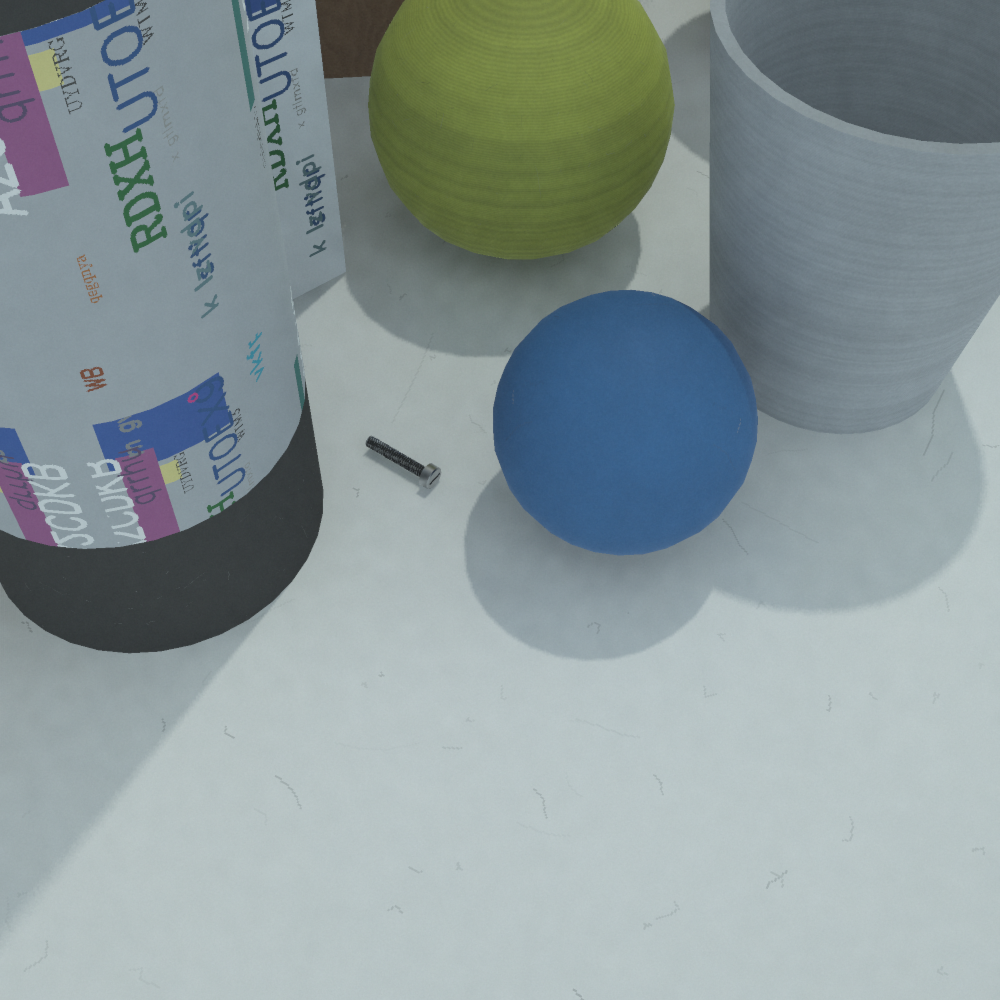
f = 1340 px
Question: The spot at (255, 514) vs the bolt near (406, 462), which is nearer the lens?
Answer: spot at (255, 514)

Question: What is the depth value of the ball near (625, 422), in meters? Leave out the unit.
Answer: 0.261

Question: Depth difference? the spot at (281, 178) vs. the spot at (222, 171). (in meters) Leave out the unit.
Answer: 0.109

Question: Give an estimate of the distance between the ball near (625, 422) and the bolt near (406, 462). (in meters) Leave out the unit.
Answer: 0.070

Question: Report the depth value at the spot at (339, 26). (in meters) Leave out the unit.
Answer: 0.391

